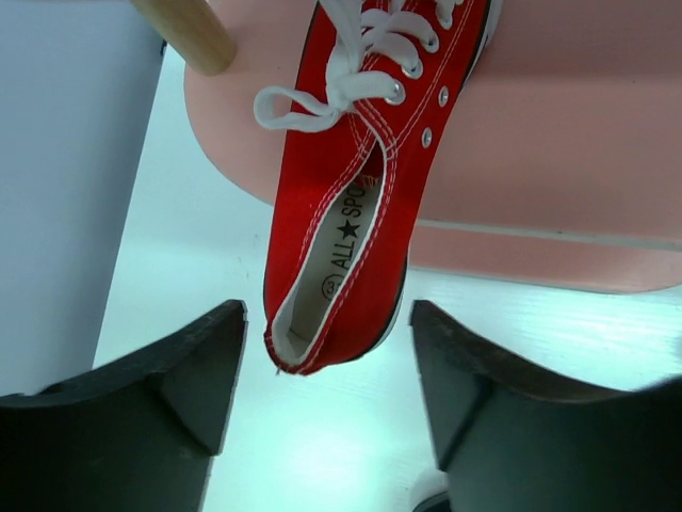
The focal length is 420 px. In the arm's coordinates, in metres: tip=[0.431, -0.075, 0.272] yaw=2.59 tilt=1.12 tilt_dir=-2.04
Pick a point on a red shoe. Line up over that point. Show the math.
Red shoe: at (360, 148)
Where the gripper would land: (327, 307)
Offset right in the image ≈ 0.013 m
Offset up in the image ≈ 0.061 m
Image right, in the arm's axes = (cos(yaw), sin(yaw)) = (cos(2.59), sin(2.59)) = (-0.852, 0.524)
Image up, in the arm's axes = (-sin(yaw), cos(yaw)) = (-0.524, -0.852)
Move = offset right · image right + offset up · image up = 0.013 · (-0.852, 0.524) + 0.061 · (-0.524, -0.852) = (-0.043, -0.045) m
New position = tip + move = (0.431, -0.075) + (-0.043, -0.045) = (0.388, -0.120) m
Distance to move = √((-0.043)² + (-0.045)²) = 0.062 m
Lined up before moving (within 0.02 m)? 0.062 ≥ 0.02, so no
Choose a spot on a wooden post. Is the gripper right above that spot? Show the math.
Wooden post: at (188, 24)
Where the gripper would land: (327, 307)
Offset right in the image ≈ -0.075 m
Offset up in the image ≈ 0.146 m
Image right, in the arm's axes = (cos(yaw), sin(yaw)) = (cos(2.59), sin(2.59)) = (-0.852, 0.524)
Image up, in the arm's axes = (-sin(yaw), cos(yaw)) = (-0.524, -0.852)
Move = offset right · image right + offset up · image up = -0.075 · (-0.852, 0.524) + 0.146 · (-0.524, -0.852) = (-0.013, -0.164) m
New position = tip + move = (0.431, -0.075) + (-0.013, -0.164) = (0.418, -0.239) m
Distance to move = √((-0.013)² + (-0.164)²) = 0.165 m
Lined up (within 0.02 m)? 0.165 ≥ 0.02, so no
